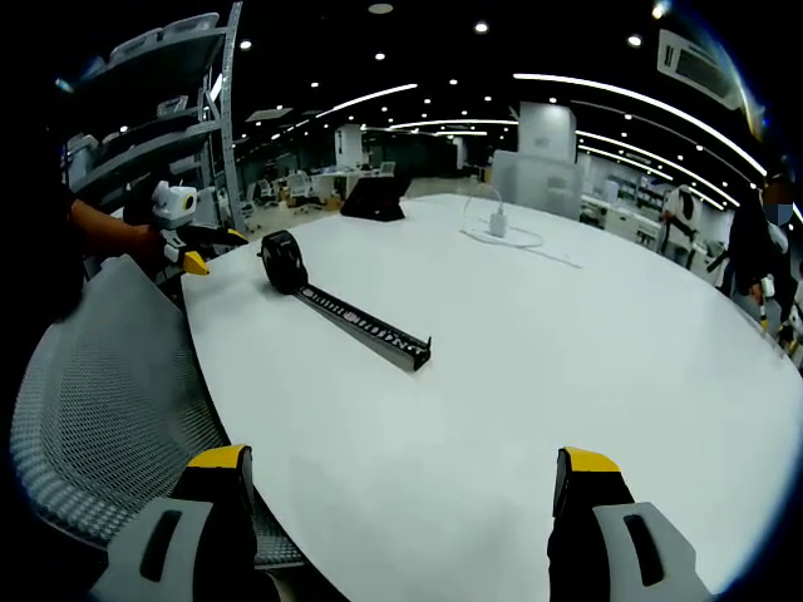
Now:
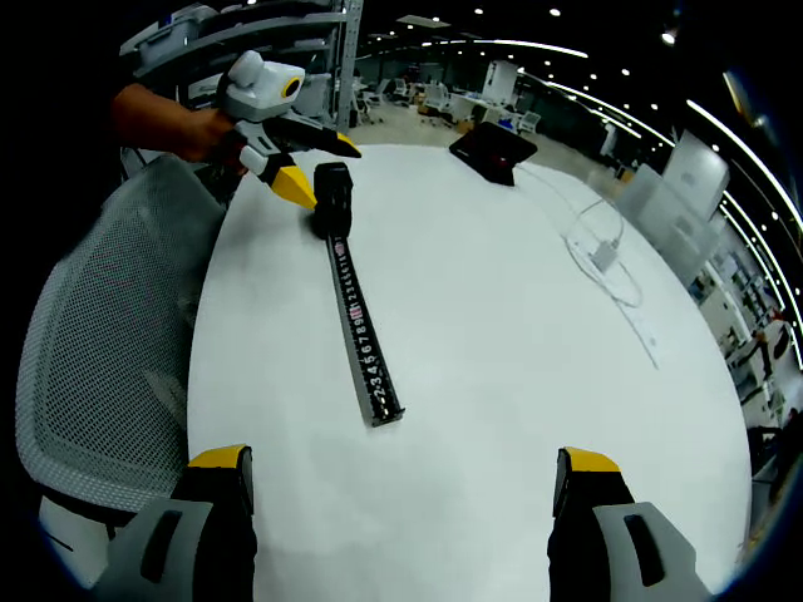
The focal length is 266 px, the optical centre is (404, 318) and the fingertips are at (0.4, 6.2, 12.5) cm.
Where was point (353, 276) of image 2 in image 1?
[333, 300]
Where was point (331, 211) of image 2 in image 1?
[289, 267]
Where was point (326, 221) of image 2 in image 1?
[286, 280]
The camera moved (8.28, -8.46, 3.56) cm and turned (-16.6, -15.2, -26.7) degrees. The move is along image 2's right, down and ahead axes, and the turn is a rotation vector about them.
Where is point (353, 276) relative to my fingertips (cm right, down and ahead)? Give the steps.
Match in image 1: (333, 300)
Lens distortion: small
Without the rotation = (333, 300) rotated by (16.6, 15.2, 26.7) degrees = (435, 207)
Disparity in x = 435 − 353 = 82 px
Pixels from centre = 435 − 404 = 31 px
Depth = (focal length × move right − pixels from centre × move ahead) / disparity = (266 × 8.28 − 31 × 3.56) / 82 = (2202.48 − 110.36) / 82 = 2092.12 / 82 = 25.5 cm
Right of the camera = (x − centre x) × depth / focal length = (353 − 404) × 25.5 / 266 = -4.9 cm
Down from the camera = (y − centre y) × depth / focal length = (276 − 318) × 25.5 / 266 = -4.0 cm
Offset = (right, down, depth) − fingertips = (-4.9, -4.0, 25.5) − (0.4, 6.2, 12.5) = (-5.3, -10.2, 13.0) cm
If I closed now, would that point be between the fingertips? no
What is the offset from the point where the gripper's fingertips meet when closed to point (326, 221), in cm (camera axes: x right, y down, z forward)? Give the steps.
Match in image 1: (286, 280)
Lens distortion: small
Without the rotation = (286, 280) rotated by (16.6, 15.2, 26.7) degrees = (401, 167)
Disparity in x = 401 − 326 = 75 px
Pixels from centre = 401 − 404 = -3 px
Depth = (focal length × move right − pixels from centre × move ahead) / disparity = (266 × 8.28 − (-3) × 3.56) / 75 = (2202.48 − (-10.68)) / 75 = 2213.16 / 75 = 29.5 cm
Right of the camera ≈ -9.3 cm
Down from the camera ≈ -11.7 cm
Offset = (right, down, depth) − fingertips = (-9.3, -11.7, 29.5) − (0.4, 6.2, 12.5) = (-9.7, -17.9, 17.0) cm
If I closed now, would that point be between the fingertips? no
